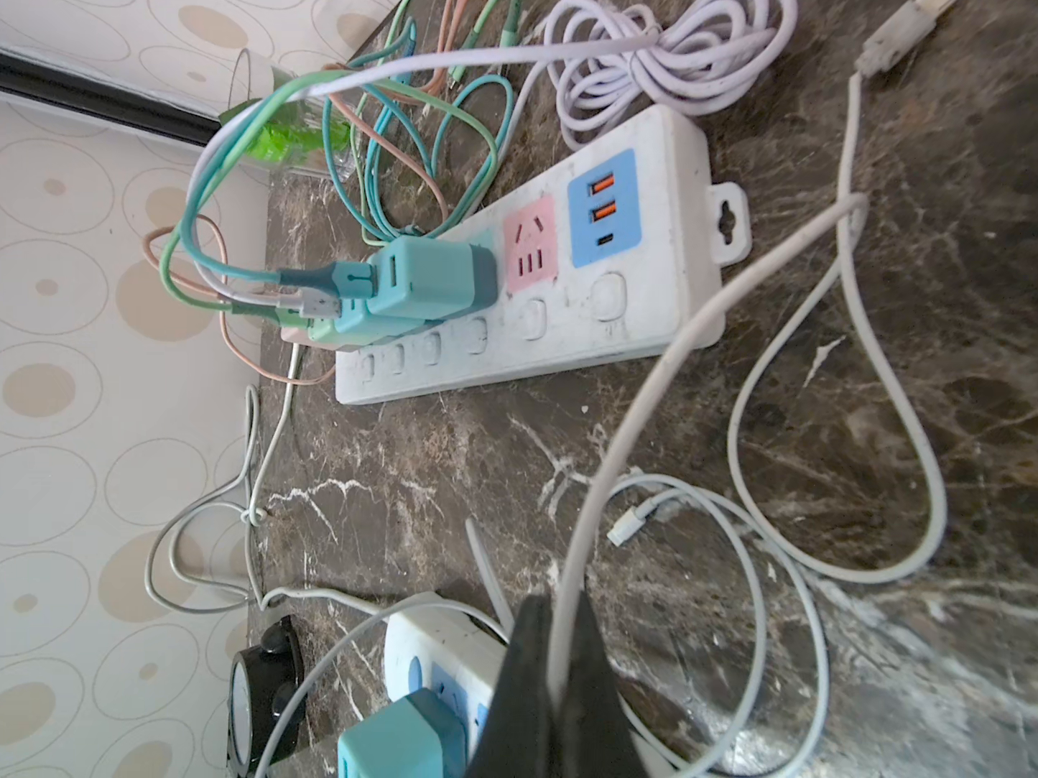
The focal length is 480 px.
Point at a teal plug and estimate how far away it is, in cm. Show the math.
Pixel: (411, 740)
Endpoints: (342, 733), (465, 733)
Span in the image = 465 - 342 = 123 px
Actual span: about 5.5 cm
Depth = focal length * actual span / span in the image = 480 * 5.5 / 123 = 21.5 cm
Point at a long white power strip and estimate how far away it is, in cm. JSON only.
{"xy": [612, 249], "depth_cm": 17.6}
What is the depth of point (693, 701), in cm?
17.6
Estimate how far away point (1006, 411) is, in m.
0.120
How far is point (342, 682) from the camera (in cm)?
40.1
